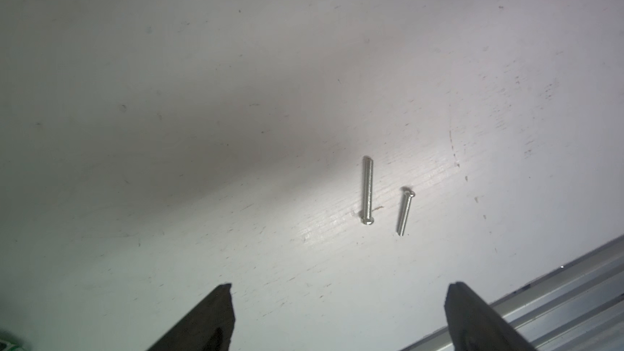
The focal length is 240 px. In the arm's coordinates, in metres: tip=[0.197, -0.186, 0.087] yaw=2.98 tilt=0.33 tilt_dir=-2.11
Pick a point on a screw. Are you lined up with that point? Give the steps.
Screw: pixel (408, 193)
Where the gripper would land: (329, 213)
Offset right in the image ≈ 0.057 m
Offset up in the image ≈ 0.012 m
Image right, in the arm's axes = (cos(yaw), sin(yaw)) = (cos(2.98), sin(2.98)) = (-0.987, 0.161)
Image up, in the arm's axes = (-sin(yaw), cos(yaw)) = (-0.161, -0.987)
Move = offset right · image right + offset up · image up = 0.057 · (-0.987, 0.161) + 0.012 · (-0.161, -0.987) = (-0.058, -0.003) m
New position = tip + move = (0.197, -0.186) + (-0.058, -0.003) = (0.139, -0.189) m
Length of the move = √((-0.058)² + (-0.003)²) = 0.058 m
Lined up (within 0.02 m)? 0.058 ≥ 0.02, so no
